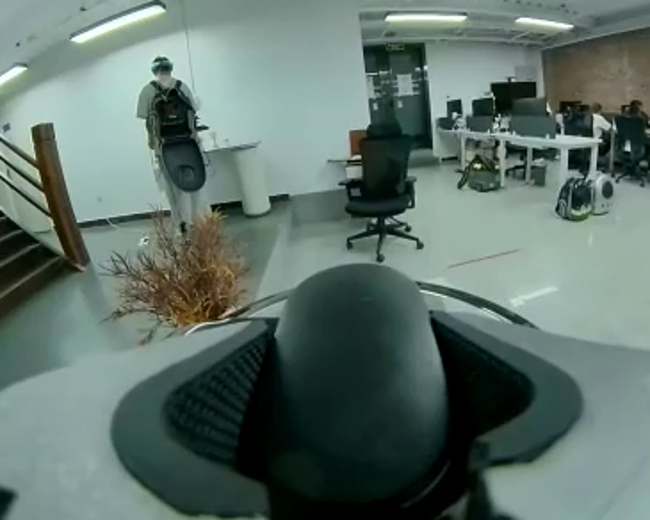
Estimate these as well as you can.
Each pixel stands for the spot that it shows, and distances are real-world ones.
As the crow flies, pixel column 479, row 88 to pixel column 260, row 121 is 4.7 m.
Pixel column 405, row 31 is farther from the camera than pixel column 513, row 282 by 1.8 m.
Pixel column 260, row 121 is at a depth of 2.7 m.
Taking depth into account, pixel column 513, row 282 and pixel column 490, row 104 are 3.0 m apart.
